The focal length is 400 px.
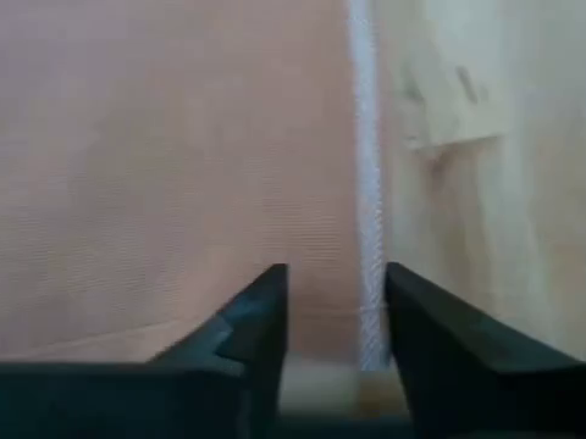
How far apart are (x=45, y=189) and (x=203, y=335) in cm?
10.1

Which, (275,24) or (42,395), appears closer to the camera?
(42,395)

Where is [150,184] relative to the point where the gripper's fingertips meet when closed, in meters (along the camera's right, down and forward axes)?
(-0.061, -0.030, 0.026)

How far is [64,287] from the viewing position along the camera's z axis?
5.25 inches

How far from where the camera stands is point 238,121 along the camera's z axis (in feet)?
0.452

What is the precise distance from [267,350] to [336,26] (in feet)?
0.393

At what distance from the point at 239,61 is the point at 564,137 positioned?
0.126 metres

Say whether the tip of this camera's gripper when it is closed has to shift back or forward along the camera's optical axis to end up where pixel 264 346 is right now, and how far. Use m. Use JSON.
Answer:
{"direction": "back", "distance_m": 0.041}

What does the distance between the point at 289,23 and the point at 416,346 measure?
11.7cm

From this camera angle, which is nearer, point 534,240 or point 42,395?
point 42,395

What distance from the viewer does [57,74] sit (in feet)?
0.447

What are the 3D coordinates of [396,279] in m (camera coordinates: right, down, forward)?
(0.025, 0.015, 0.095)

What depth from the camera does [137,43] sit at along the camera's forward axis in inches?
5.45

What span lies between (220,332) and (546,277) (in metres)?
0.134

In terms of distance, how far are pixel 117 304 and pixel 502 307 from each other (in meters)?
0.136

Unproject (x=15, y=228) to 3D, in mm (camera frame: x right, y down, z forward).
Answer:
(-92, 3, 133)

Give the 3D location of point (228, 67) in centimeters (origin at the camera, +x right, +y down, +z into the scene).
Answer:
(-2.2, -5.3, 14.0)

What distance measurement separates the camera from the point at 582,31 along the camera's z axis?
0.152 metres

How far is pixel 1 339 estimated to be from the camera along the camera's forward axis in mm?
132

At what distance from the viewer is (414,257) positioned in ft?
0.469

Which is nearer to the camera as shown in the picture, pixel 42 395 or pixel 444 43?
pixel 42 395

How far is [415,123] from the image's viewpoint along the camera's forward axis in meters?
0.145

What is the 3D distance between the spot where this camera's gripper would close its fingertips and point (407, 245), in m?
0.045

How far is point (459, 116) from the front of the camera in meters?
0.147

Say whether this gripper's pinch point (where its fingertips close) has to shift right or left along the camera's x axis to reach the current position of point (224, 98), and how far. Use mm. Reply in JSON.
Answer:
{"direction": "left", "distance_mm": 37}
